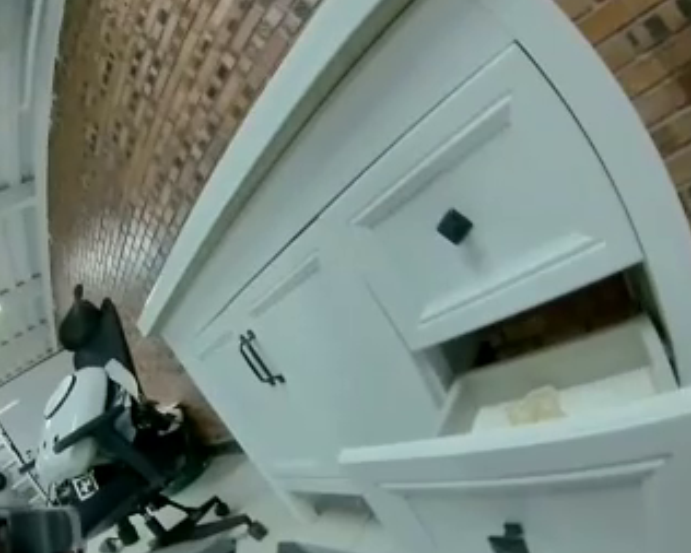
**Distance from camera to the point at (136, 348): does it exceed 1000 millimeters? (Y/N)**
Y

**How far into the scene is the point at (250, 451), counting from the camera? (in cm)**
Around 82.5 centimeters

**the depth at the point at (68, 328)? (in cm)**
Around 106.6 centimeters

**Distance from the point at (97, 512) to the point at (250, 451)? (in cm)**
Around 48.8 centimeters

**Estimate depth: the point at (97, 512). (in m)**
Around 0.564 meters

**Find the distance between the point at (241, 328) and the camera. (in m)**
Around 0.619 meters

